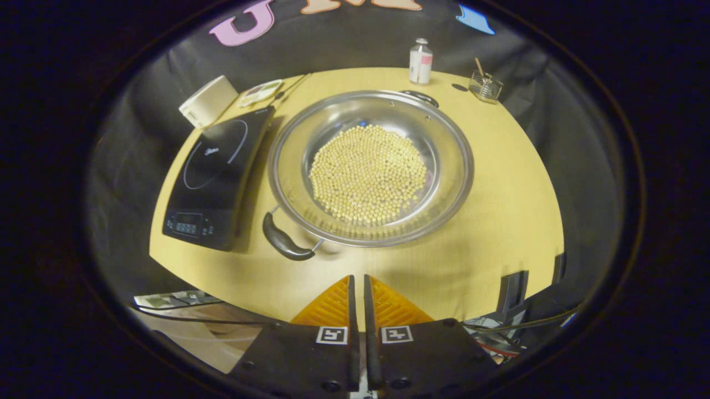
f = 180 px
### distance the pot @ (371, 165) and the surface at (404, 72)
No need to be exact.
0.48 meters.

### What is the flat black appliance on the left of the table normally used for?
Heating and cooking food

### If I'm looking through this camera, how far away is the pot @ (371, 165)? No need to be exact.
0.28 meters.

### Depth-wise, the surface at (401, 129) or the surface at (283, 189): which comes first?
The surface at (283, 189).

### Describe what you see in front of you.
A light wooden table holds a wide metal pan filled with many small, pale yellow round pieces, with a black portable cooktop to its left. A few smaller items, including a white bottle-like container, sit towards the back of the table. Dark fabric hangs behind it, with parts of colourful letters showing at the top, and your gripper's orange fingers are at the bottom.

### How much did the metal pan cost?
I can't tell what the pan cost from this photo.

